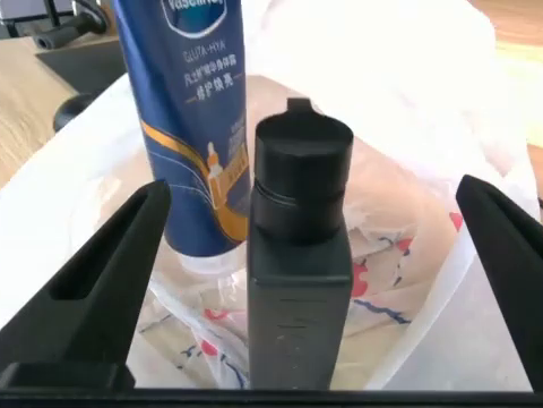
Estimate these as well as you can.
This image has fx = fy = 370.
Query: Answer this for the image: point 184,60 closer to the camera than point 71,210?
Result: yes
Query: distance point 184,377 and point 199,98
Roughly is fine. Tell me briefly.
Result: About 5 inches apart.
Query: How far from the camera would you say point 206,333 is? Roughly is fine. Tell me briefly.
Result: 8 inches, roughly.
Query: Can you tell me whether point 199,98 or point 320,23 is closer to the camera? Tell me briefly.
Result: That's point 199,98.
